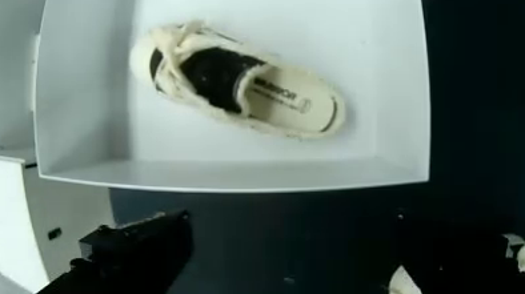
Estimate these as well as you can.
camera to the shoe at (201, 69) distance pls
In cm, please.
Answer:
roughly 28.2 centimeters
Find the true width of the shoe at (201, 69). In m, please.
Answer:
roughly 0.076 meters
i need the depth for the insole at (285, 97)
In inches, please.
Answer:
roughly 12.3 inches
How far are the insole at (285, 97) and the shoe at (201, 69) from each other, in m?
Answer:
roughly 0.097 meters
